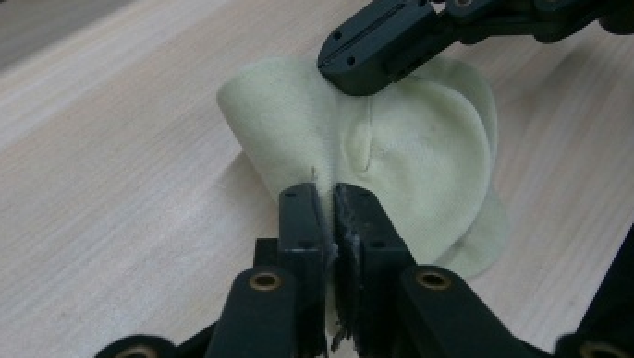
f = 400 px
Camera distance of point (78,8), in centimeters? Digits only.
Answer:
16.4
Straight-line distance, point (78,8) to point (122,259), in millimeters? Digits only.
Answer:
112
